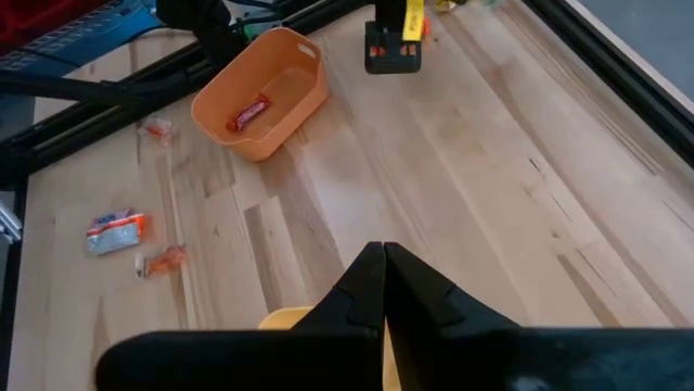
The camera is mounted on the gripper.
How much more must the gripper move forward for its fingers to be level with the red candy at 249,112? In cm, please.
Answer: 36.0 centimetres
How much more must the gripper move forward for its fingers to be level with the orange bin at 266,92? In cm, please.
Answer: 38.1 centimetres
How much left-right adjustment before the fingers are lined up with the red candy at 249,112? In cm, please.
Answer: 14.3 centimetres left
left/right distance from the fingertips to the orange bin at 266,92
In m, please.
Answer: 0.126 metres left
